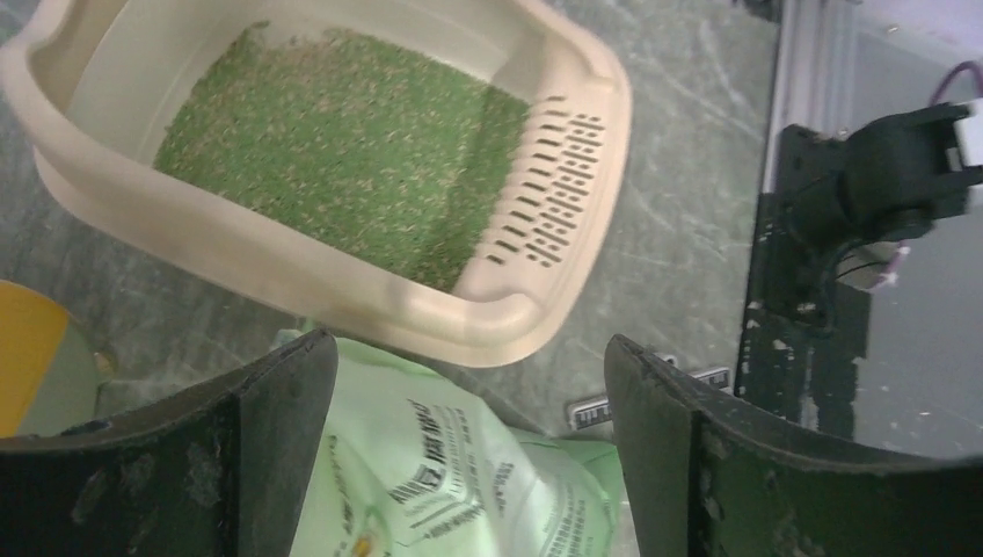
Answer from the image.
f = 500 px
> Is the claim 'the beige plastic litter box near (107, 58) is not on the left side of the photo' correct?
no
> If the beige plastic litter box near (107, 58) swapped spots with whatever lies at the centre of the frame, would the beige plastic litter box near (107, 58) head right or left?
right
